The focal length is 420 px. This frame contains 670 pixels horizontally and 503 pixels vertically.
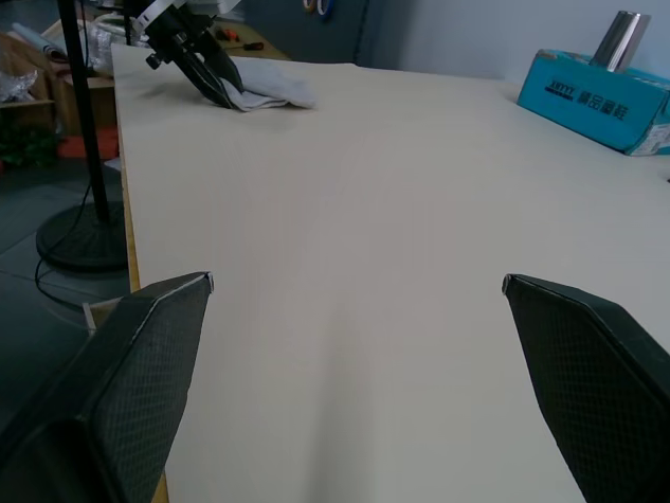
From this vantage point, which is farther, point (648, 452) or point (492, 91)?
point (492, 91)

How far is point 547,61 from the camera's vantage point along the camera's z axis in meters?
0.66

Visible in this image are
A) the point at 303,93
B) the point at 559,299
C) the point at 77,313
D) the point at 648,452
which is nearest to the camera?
the point at 648,452

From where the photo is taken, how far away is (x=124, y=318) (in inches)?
2.72

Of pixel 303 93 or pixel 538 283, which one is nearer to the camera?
pixel 538 283

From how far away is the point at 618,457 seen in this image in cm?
6.3

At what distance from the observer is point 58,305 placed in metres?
1.11

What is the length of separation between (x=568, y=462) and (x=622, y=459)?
0.02 meters

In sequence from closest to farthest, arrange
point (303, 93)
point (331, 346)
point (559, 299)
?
point (559, 299), point (331, 346), point (303, 93)

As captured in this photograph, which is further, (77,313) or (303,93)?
(77,313)

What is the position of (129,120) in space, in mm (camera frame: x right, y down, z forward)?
(-189, -121, 379)

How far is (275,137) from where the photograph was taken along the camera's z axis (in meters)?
0.40

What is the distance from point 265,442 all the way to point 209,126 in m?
0.32

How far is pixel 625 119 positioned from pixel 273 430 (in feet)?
2.14

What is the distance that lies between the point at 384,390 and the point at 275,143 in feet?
0.89

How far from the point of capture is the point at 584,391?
7.1 centimetres

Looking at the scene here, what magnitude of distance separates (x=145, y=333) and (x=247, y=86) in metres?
0.45

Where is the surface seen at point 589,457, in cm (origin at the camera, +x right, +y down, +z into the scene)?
(4.3, 3.5, 6.9)

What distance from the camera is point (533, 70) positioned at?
67.9cm

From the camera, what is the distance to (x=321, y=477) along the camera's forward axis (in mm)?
151

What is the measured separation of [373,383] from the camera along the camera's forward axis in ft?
0.61

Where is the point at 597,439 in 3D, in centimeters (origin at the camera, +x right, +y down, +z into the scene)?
(4.3, 3.1, 6.7)
